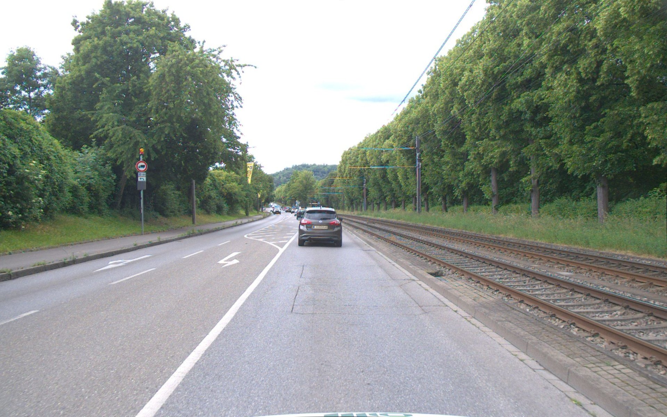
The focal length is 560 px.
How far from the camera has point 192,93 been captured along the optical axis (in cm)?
3265

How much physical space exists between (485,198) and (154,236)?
29.1 meters

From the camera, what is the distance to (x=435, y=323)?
7.60 metres

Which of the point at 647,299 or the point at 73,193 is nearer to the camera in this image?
the point at 647,299

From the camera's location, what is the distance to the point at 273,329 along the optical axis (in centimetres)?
697

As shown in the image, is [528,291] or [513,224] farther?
[513,224]

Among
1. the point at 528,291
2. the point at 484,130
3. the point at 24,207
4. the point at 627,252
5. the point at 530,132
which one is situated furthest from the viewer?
the point at 484,130

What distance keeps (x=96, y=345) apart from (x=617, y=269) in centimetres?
1362

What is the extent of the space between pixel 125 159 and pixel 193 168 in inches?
264

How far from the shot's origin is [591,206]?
28.3m

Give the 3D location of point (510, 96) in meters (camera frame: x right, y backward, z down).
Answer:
(10.33, -33.81, -6.27)

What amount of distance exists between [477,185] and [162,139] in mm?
26907

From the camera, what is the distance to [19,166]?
21071 mm

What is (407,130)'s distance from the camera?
6527 centimetres

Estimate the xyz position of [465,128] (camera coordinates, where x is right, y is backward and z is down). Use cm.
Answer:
(984, -4360, -571)

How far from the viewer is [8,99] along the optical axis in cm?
4547

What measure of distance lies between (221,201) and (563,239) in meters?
54.3

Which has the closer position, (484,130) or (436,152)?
(484,130)

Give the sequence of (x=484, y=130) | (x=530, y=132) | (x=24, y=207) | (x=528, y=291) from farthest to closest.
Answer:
(x=484, y=130) > (x=530, y=132) > (x=24, y=207) > (x=528, y=291)

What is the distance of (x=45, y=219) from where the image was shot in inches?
961

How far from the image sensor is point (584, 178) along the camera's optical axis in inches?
1268

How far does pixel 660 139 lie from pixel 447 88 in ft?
71.4

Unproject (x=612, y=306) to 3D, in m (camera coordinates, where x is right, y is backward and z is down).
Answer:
(4.69, -9.61, 1.65)
